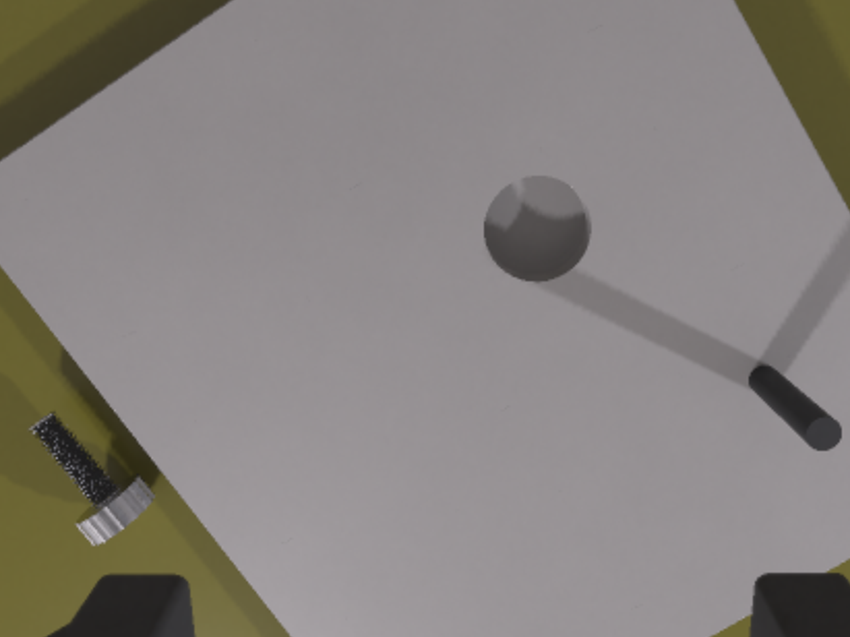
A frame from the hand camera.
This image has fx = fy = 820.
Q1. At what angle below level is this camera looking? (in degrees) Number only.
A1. 74

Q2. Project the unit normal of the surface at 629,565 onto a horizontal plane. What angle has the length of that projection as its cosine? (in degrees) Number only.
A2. 90

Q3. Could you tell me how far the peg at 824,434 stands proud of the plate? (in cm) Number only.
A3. 3.5

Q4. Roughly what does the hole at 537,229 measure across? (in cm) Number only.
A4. 2.7

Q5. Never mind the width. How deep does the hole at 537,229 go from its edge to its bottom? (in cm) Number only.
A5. 0.9

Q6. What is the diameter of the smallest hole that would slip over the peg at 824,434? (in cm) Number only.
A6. 0.8

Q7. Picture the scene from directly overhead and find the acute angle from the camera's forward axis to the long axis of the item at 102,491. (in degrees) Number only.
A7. 39

